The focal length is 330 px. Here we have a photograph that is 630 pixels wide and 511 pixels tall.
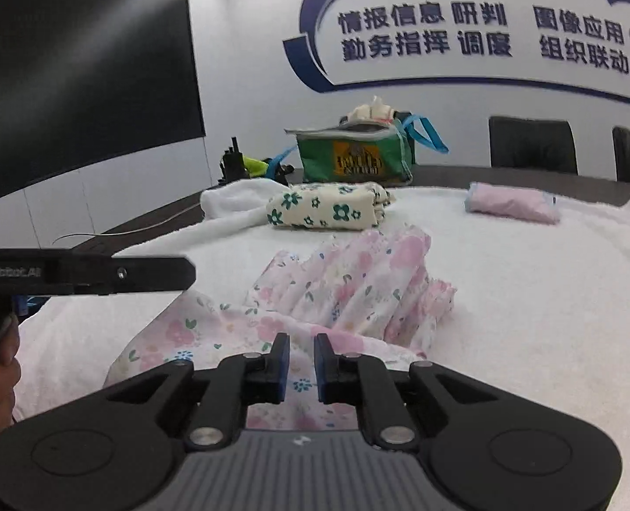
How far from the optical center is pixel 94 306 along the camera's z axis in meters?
0.342

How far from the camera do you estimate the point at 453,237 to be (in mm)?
417

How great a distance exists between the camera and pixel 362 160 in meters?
0.748

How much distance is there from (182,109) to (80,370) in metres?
2.535

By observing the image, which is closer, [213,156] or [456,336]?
[456,336]

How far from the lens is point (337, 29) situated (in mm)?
2282

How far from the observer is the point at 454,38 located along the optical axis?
1.963 meters

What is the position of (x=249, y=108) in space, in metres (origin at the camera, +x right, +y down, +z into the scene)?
(-0.614, -1.408, 2.875)

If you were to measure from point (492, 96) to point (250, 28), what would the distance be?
222.6cm

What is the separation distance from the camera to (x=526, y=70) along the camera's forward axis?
6.002 feet

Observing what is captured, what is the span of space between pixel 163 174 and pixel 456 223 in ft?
7.364

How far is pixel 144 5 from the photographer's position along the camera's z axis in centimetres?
168.7

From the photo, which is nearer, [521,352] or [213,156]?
[521,352]

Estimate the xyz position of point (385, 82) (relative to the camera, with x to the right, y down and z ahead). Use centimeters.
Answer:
(57.9, -139.6, 235.1)

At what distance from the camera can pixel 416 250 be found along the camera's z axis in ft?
0.706

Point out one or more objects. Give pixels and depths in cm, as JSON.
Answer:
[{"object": "crumpled pink floral garment", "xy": [348, 285], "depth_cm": 23.2}, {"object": "green bag", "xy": [357, 158], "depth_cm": 74.9}, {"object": "white towel-covered table", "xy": [523, 315], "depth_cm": 23.8}]

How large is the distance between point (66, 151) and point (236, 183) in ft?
5.367

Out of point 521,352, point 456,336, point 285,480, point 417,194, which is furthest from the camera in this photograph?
point 417,194
